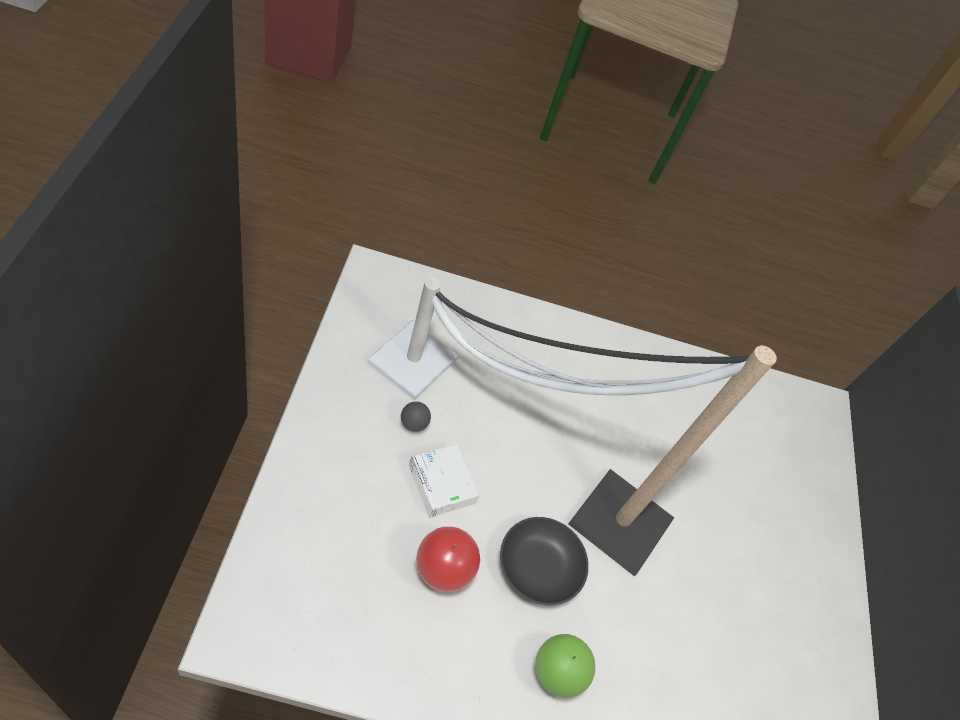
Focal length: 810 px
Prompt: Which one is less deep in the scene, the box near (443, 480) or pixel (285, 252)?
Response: The box near (443, 480), I think.

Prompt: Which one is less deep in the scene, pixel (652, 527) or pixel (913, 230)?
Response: Pixel (652, 527), I think.

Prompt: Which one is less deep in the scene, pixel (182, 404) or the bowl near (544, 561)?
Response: The bowl near (544, 561), I think.

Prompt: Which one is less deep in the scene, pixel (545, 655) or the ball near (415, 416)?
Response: Pixel (545, 655), I think.

